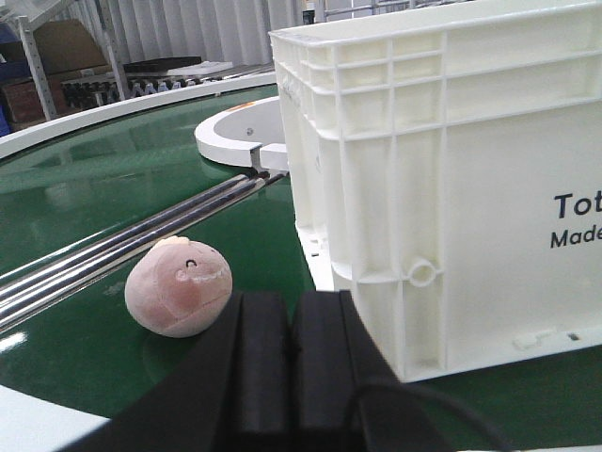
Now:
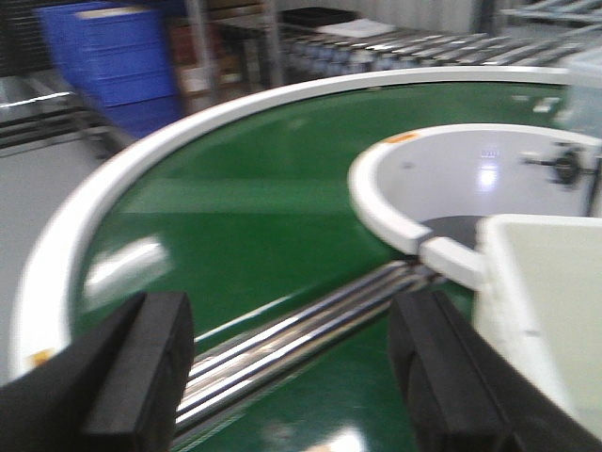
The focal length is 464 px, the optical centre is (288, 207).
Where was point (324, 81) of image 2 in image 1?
[168, 92]
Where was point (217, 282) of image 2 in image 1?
[55, 221]
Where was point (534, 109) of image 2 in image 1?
hidden
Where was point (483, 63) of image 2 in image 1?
hidden
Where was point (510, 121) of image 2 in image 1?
hidden
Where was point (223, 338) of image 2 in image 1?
[61, 252]
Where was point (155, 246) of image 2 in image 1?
out of view
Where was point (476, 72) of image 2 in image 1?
hidden
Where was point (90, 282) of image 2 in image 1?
out of view
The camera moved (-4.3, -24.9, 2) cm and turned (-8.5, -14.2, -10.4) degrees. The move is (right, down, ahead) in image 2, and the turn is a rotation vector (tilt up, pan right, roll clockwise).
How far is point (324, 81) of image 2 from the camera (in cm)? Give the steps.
In image 1: (168, 92)
Lens distortion: small
With the camera's turn undone = (168, 92) rotated by (8.5, 14.2, 10.4) degrees = (312, 10)
Shift in y = 10 - 81 = -71 px
Pixels from centre = 10 - 207 = -197 px
Depth = (focal length * move down - pixels from centre * move ahead) / shift = (464 * (-24.9) - (-197) * 2) / (-71) = (-11553.6 - (-394)) / (-71) = -11159.6 / (-71) = 157.2 cm
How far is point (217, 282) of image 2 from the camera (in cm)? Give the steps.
In image 1: (55, 221)
Lens distortion: small
With the camera's turn undone = (55, 221) rotated by (8.5, 14.2, 10.4) degrees = (190, 124)
Shift in y = 124 - 282 = -158 px
Pixels from centre = 124 - 207 = -83 px
Depth = (focal length * move down - pixels from centre * move ahead) / shift = (464 * (-24.9) - (-83) * 2) / (-158) = (-11553.6 - (-166)) / (-158) = -11387.6 / (-158) = 72.1 cm
